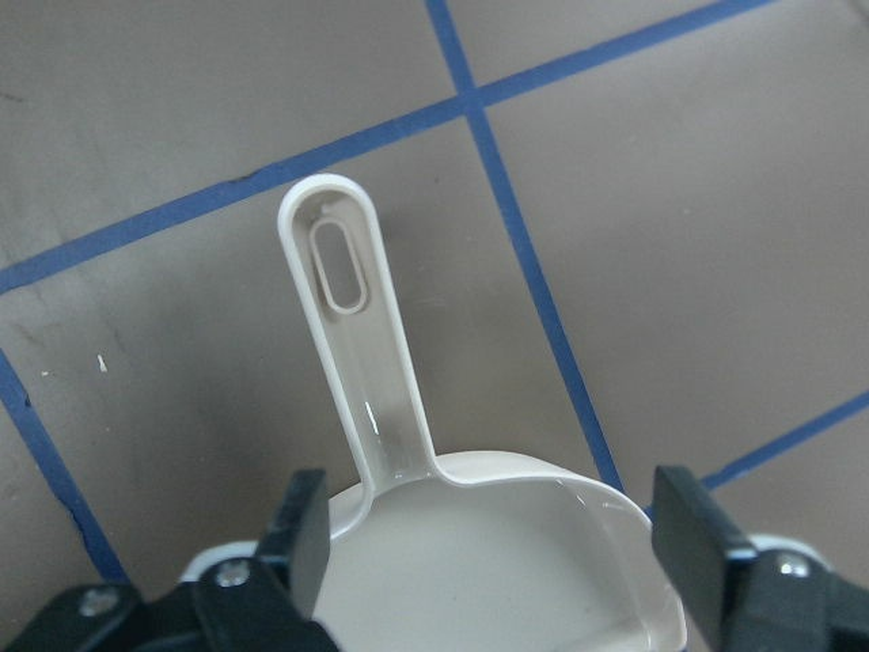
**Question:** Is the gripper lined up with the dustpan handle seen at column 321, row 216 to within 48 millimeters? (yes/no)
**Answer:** no

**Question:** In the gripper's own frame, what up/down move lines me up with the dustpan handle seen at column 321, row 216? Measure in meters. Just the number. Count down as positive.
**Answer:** -0.059

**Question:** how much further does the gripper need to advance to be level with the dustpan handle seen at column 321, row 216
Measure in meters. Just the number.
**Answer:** 0.146

